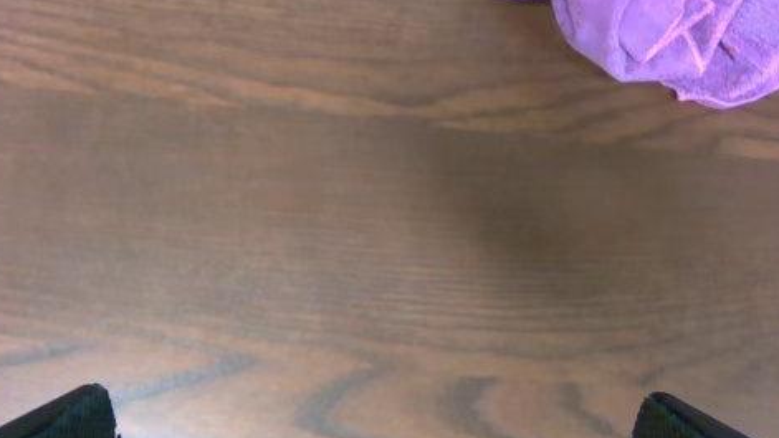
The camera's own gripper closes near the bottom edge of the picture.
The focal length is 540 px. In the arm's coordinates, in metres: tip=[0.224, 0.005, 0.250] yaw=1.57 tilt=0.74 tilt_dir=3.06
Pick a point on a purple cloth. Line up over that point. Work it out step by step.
Purple cloth: at (713, 17)
Where the gripper would land: (339, 413)
Error right in the image: about 0.273 m
Error up in the image: about 0.285 m
Image right, in the arm's axes = (cos(yaw), sin(yaw)) = (cos(1.57), sin(1.57)) = (0.001, 1.000)
Image up, in the arm's axes = (-sin(yaw), cos(yaw)) = (-1.000, 0.001)
Move = error right * image right + error up * image up = 0.273 * (0.001, 1.000) + 0.285 * (-1.000, 0.001) = (-0.285, 0.273) m
Goal = tip + move = (0.224, 0.005) + (-0.285, 0.273) = (-0.061, 0.278) m
Length of the move = sqrt((-0.285)^2 + 0.273^2) = 0.395 m
Lined up before the move (within 0.02 m)? 0.395 >= 0.02, so no
